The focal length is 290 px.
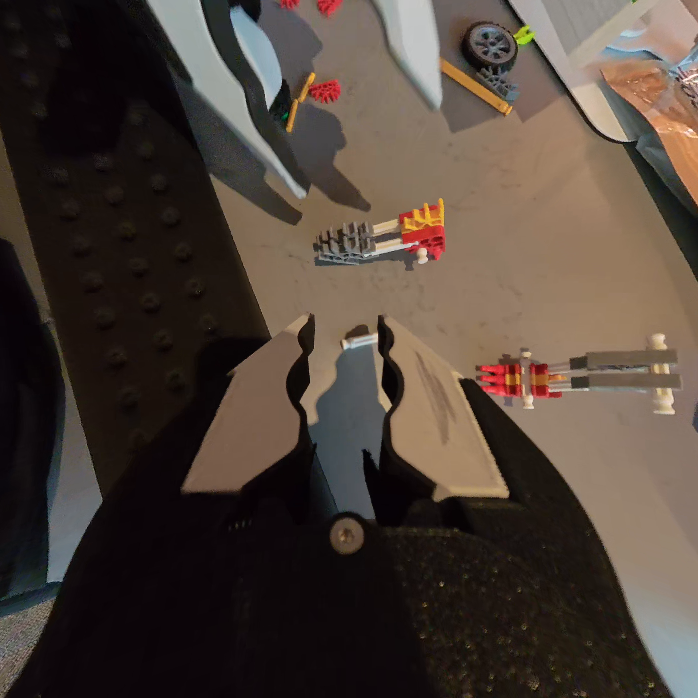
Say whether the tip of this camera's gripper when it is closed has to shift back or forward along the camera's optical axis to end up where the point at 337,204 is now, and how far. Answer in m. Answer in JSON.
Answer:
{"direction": "forward", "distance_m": 0.047}

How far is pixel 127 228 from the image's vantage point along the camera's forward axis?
158 millimetres

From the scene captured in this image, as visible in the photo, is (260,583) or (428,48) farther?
(428,48)

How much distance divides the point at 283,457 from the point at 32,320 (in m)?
0.312

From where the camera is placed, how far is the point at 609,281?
0.689 feet

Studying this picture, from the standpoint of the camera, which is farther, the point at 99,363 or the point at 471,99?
the point at 471,99

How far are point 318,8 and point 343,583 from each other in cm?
35.5

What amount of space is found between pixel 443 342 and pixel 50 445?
0.340m

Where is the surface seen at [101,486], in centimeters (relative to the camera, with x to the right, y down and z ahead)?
(-11.5, 6.4, 13.6)

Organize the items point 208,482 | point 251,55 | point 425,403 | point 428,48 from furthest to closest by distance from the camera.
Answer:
point 251,55 > point 428,48 > point 425,403 > point 208,482

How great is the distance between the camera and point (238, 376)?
0.094m

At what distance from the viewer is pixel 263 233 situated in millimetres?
189

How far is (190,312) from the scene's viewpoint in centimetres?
15.4

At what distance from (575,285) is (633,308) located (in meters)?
0.046

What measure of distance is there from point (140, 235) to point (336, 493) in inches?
6.99

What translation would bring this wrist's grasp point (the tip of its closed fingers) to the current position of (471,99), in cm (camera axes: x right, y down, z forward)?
(9.5, -18.0, 7.6)

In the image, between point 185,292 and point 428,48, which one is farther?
point 185,292

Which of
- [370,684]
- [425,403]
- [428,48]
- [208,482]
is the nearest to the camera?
[370,684]

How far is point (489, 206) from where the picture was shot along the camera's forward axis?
212 millimetres

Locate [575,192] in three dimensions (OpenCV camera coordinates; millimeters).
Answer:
(172, -119, 222)

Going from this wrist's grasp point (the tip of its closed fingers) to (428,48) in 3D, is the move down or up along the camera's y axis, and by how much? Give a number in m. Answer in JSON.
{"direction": "up", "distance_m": 0.094}

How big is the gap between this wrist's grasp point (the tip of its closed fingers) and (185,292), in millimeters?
89

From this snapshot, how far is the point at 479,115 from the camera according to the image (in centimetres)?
22.7

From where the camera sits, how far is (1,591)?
0.740 feet

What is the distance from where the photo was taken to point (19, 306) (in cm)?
23.7

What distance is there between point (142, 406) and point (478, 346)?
0.634 ft

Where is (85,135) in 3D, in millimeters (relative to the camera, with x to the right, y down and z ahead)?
(-149, -121, 166)
